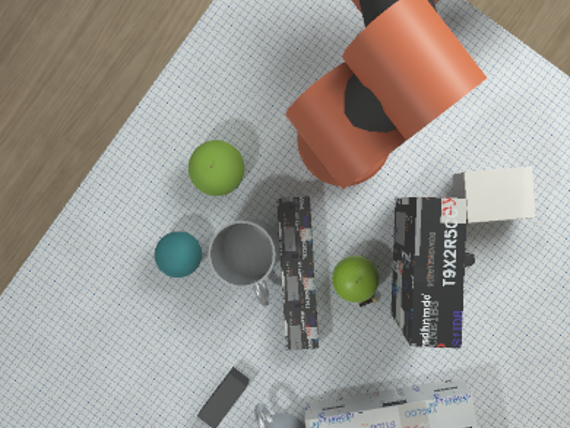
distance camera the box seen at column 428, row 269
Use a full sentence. The distance from the camera to the box seen at column 428, row 269 is 665 mm.
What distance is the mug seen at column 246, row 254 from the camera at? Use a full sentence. The mug seen at column 246, row 254 appears at a camera distance of 872 mm.
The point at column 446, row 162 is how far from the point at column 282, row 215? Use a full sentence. The distance separating the point at column 282, row 215 and the point at column 446, row 162 is roughly 252 mm.
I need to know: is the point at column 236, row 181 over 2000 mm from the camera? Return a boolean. False
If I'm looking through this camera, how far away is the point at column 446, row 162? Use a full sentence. Along the camera's viewing axis, the point at column 446, row 162 is 854 mm out.
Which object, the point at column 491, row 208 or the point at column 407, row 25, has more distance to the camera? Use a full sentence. Of the point at column 491, row 208 and the point at column 407, row 25, the camera is farther from the point at column 491, row 208.
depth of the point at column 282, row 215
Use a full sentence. In camera coordinates, the point at column 282, row 215 has a depth of 830 mm.
